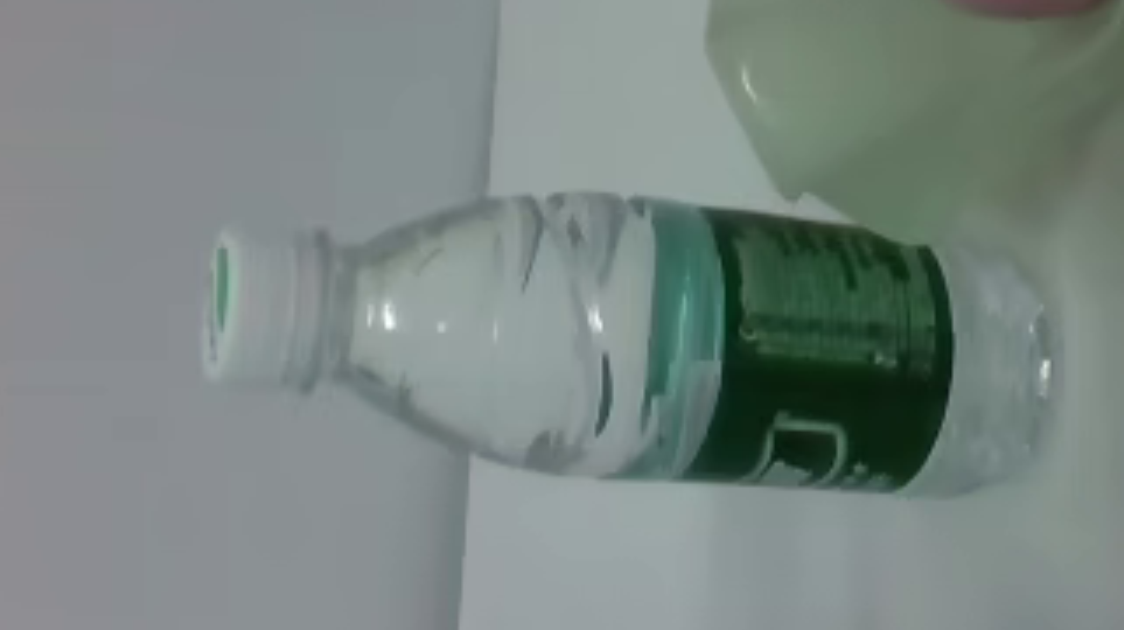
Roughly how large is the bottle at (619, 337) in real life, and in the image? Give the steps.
Actual span ≈ 17.8 cm
Opposite edges: (212, 301), (1052, 377)
Span in pixels = √((1052 − 212)² + (377 − 301)²) = 843 px
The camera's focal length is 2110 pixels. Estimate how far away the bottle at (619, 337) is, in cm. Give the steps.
Depth = focal length × actual span ÷ span in pixels = 2110 × 17.8 ÷ 843 = 44.6 cm
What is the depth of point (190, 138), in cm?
83.6
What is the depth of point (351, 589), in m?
0.852
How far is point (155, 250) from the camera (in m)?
0.828
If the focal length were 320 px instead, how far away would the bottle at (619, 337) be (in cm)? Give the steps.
Depth = focal length × actual span ÷ span in pixels = 320 × 17.8 ÷ 843 = 6.8 cm
